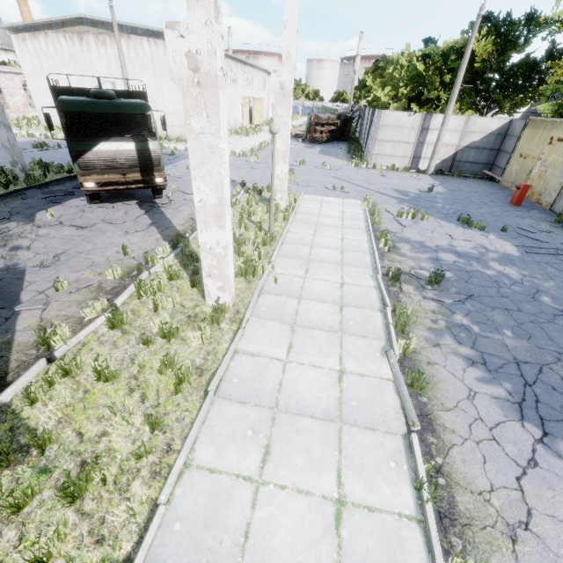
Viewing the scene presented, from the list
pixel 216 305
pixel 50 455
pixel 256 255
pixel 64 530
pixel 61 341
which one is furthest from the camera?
pixel 256 255

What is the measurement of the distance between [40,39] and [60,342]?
115ft

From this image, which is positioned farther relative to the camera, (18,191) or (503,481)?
(18,191)

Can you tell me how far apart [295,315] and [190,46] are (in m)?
4.98

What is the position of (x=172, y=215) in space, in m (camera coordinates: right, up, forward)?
(-4.27, 2.61, 11.06)

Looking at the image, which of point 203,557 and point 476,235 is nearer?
point 203,557

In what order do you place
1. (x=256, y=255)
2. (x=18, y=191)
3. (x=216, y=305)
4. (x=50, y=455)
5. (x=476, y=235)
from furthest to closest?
1. (x=18, y=191)
2. (x=476, y=235)
3. (x=256, y=255)
4. (x=216, y=305)
5. (x=50, y=455)

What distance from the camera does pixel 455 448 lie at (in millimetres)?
4039

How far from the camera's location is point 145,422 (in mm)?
4113

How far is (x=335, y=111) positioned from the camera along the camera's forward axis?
32344mm

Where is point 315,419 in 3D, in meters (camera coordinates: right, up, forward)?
(0.52, -2.10, 4.30)

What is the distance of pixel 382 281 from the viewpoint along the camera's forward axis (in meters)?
7.76

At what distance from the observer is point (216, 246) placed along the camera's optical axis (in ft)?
18.6

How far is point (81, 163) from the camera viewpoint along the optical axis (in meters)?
9.53

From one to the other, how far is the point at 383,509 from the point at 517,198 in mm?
17125

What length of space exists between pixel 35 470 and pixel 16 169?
1610 cm

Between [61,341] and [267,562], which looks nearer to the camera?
[267,562]

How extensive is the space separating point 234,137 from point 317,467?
34.7 metres

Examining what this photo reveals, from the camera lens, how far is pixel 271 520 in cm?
324

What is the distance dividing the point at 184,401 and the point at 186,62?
200 inches

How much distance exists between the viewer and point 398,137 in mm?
20375

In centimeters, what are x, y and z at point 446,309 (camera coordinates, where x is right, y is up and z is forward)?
(400, -67, 683)

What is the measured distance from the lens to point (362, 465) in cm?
378
